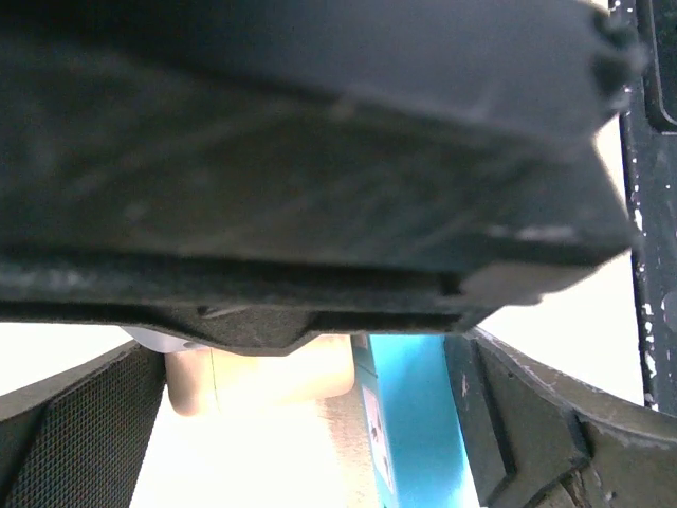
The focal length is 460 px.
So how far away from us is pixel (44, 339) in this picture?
~183mm
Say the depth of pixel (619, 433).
~64mm
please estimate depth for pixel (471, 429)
~123mm
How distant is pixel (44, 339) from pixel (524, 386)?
~182mm
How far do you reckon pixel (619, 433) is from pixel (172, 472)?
~171mm
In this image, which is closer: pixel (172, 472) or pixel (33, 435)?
Pixel (33, 435)
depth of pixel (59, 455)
~83mm
